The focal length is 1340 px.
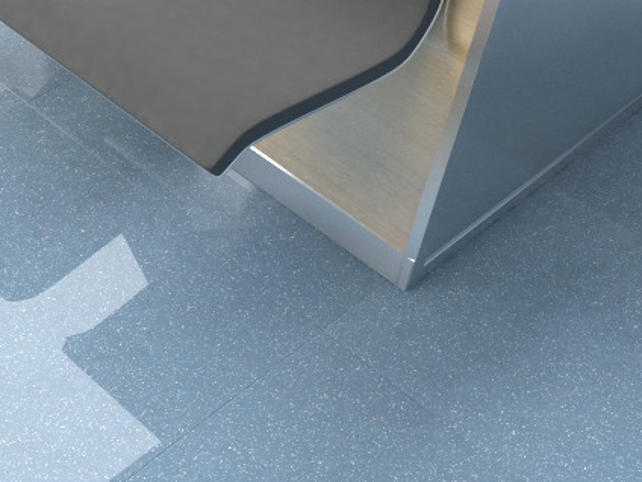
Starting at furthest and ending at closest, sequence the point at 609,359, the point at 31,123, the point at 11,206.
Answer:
the point at 31,123 > the point at 11,206 > the point at 609,359

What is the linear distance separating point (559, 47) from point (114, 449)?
2.88ft

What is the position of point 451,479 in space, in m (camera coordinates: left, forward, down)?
(-0.18, 1.82, 0.32)

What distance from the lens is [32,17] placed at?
1.90 m

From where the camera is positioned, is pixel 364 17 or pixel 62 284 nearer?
pixel 364 17

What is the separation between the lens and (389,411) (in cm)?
190

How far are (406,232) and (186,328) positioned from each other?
1.17 feet

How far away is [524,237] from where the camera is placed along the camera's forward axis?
7.01 ft

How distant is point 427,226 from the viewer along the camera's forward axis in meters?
2.00

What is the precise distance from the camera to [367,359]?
1967 mm

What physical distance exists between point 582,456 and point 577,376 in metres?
0.14

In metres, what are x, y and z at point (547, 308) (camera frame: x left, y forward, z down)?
(-0.34, 2.03, 0.10)

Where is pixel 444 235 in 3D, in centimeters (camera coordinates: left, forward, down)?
(-19, 206, -1)

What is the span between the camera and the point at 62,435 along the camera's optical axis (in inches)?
74.1

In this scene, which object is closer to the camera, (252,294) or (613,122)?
(252,294)

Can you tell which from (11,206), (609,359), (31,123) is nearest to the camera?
(609,359)

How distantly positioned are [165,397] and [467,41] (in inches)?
25.8

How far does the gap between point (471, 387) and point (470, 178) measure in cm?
32

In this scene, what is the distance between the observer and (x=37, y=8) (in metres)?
1.90

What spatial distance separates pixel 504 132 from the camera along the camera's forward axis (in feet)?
6.69

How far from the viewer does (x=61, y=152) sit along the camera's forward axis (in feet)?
7.51

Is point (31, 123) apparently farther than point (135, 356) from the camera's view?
Yes

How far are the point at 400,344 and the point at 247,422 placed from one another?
0.84 ft
